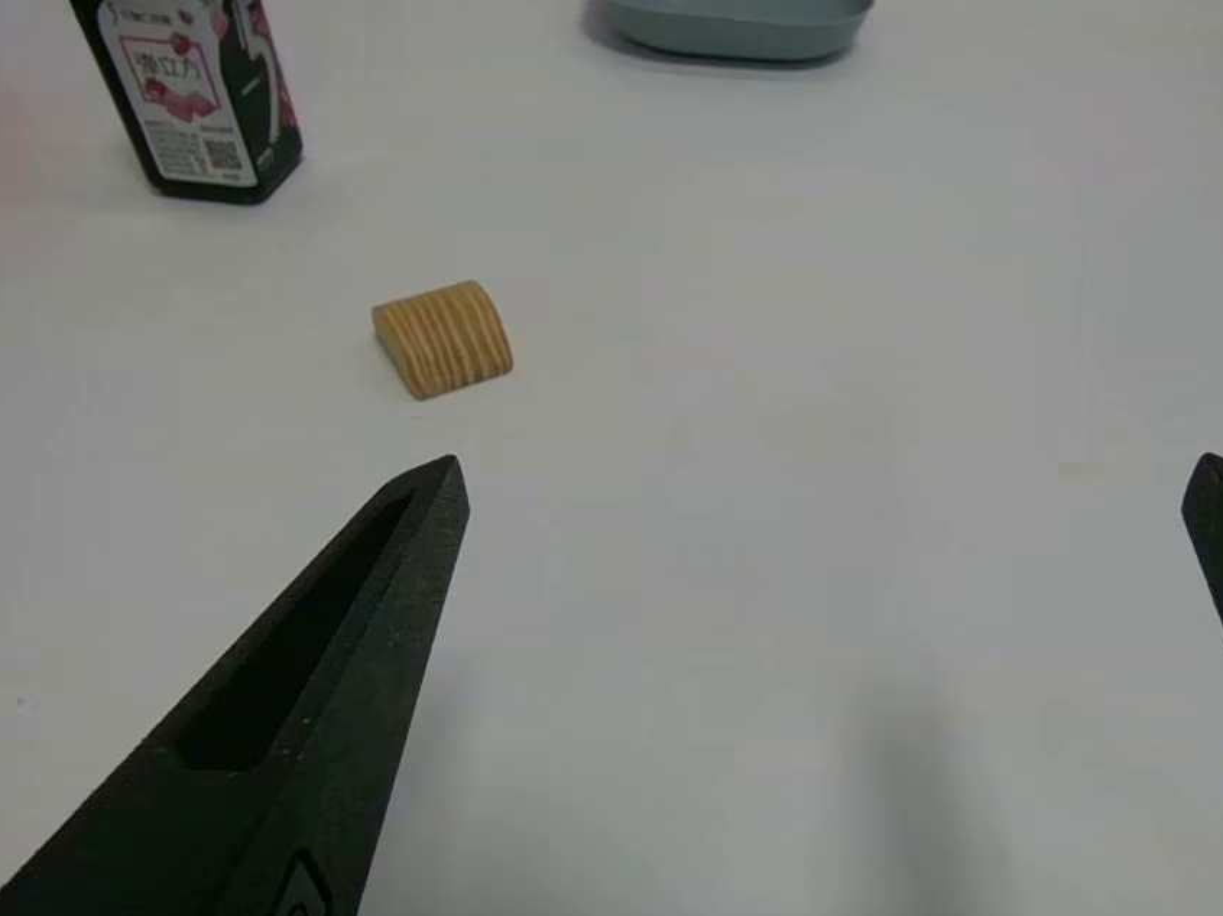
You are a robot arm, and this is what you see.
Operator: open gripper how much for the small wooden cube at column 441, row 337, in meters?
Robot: Approximately 0.032 m
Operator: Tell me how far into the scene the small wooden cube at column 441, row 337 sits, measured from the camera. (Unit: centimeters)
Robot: Approximately 26.4 cm
